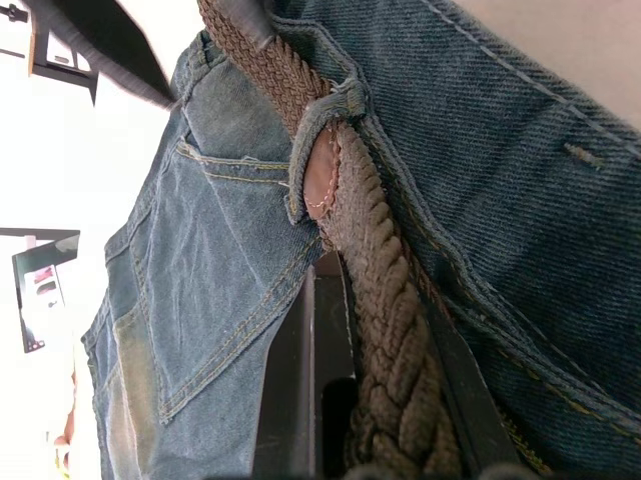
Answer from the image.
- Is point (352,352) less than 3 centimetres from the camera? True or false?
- false
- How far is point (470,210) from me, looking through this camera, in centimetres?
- 8.7 centimetres
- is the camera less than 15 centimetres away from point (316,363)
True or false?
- true
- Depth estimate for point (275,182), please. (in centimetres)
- 15.4 centimetres
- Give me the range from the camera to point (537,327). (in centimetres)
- 7.7 centimetres
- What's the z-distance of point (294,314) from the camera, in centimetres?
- 7.1 centimetres
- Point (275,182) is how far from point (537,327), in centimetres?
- 10.5 centimetres
